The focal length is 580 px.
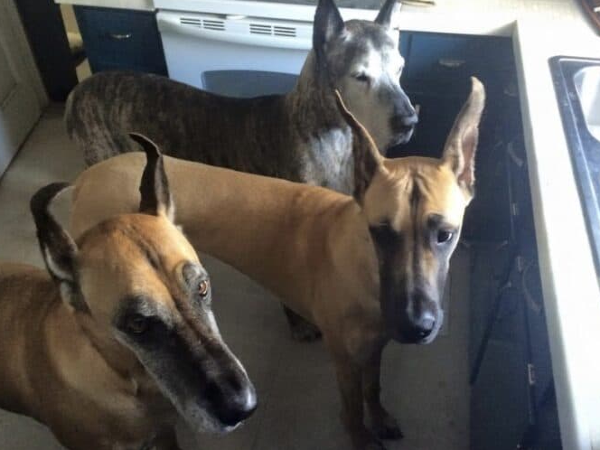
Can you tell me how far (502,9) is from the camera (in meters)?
1.82

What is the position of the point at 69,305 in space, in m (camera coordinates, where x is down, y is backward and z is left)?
(0.16, -1.14, 0.45)

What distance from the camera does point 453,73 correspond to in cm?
195

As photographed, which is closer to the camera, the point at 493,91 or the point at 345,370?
the point at 345,370

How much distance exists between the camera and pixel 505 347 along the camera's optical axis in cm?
147

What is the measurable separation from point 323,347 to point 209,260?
0.60 m

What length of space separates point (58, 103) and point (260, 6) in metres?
1.59

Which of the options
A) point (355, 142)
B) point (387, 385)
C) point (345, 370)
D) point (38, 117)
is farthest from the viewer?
point (38, 117)

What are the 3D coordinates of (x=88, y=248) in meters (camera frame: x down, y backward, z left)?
(0.04, -1.10, 0.40)

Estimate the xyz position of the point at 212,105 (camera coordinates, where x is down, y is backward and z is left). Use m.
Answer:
(-0.42, -2.03, 0.30)

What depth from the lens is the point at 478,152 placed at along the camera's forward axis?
6.88 ft

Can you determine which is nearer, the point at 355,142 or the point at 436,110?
the point at 355,142

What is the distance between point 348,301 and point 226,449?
694 millimetres

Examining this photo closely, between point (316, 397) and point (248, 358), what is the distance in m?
0.27

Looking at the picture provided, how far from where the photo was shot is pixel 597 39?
166 cm

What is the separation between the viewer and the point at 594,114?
160 cm

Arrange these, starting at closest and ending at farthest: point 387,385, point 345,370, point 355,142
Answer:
point 355,142, point 345,370, point 387,385

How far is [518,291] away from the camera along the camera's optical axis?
1385mm

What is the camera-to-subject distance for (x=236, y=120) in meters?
2.02

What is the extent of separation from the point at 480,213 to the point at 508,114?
1.43 feet

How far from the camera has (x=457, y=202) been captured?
1212 millimetres

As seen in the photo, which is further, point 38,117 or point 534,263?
point 38,117

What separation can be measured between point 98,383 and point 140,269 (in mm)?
357
